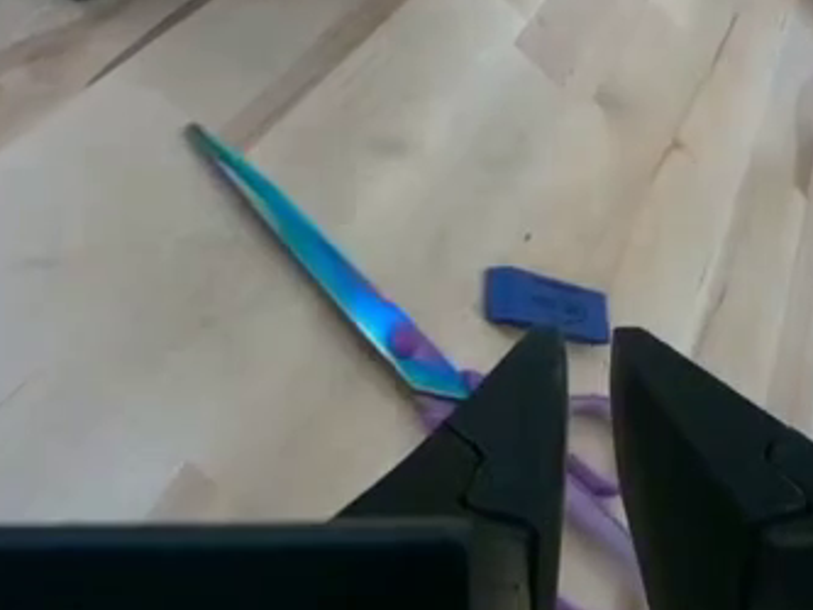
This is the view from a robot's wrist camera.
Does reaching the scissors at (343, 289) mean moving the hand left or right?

left

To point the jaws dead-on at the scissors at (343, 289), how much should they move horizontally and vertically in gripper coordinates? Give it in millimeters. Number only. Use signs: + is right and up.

(-64, -46)

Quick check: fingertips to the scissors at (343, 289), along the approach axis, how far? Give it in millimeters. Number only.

121

